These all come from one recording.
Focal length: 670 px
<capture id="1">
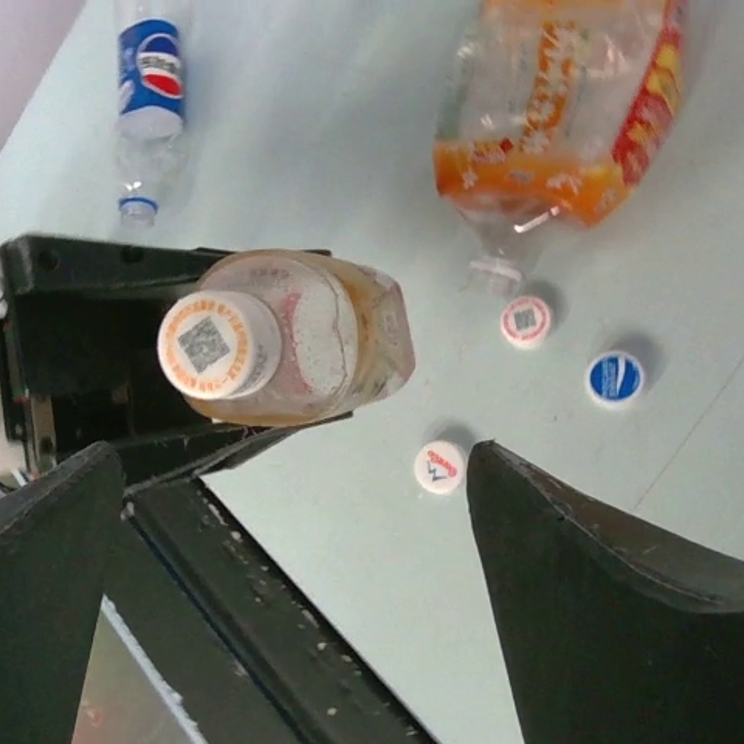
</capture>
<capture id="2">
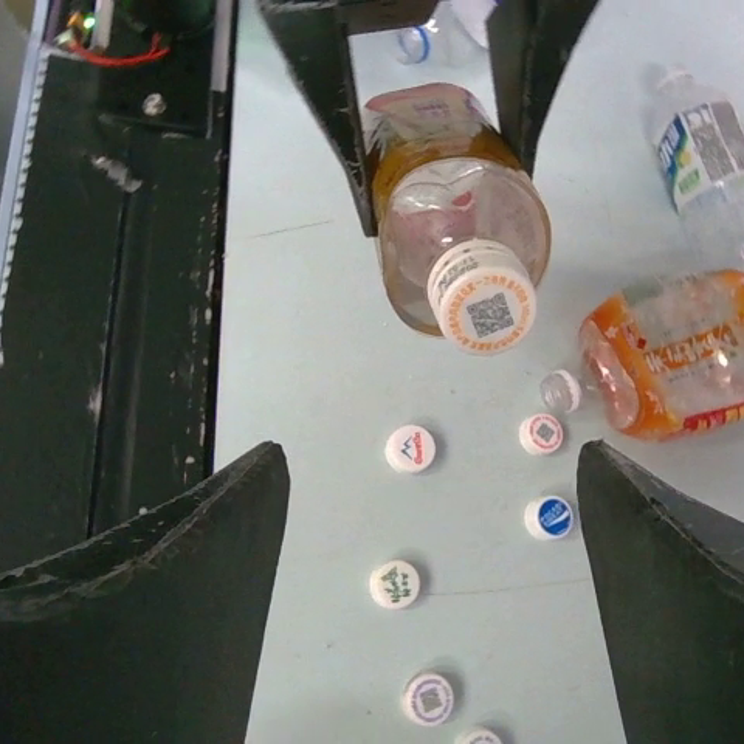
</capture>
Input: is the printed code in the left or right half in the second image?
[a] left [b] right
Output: [b]
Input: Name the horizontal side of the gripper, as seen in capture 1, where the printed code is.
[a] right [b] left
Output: [b]
